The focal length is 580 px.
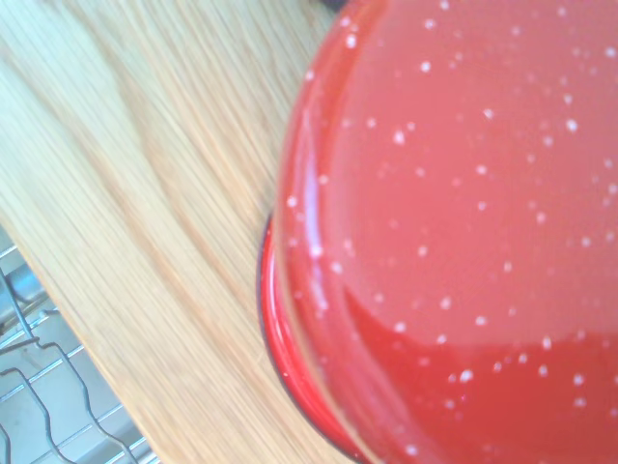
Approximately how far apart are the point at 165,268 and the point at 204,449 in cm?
4.4

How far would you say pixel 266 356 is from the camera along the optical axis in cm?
14.1

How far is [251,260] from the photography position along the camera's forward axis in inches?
5.57

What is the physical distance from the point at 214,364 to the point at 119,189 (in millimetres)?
47

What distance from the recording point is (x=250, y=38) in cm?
14.3

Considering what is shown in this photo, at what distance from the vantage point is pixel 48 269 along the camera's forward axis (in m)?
0.135

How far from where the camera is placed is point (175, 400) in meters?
0.138

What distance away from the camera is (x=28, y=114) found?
0.444 feet

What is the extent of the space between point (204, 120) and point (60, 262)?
4.7cm

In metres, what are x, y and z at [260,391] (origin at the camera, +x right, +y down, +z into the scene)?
(-0.014, 0.038, 0.140)

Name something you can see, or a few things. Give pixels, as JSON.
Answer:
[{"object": "glossy red white-speckled mug", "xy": [455, 232]}]

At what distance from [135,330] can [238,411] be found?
0.031 metres

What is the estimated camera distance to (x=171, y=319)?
0.138 m

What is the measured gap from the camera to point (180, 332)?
13.8 cm

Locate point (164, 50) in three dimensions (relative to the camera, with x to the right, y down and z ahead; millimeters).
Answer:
(-37, -44, 140)
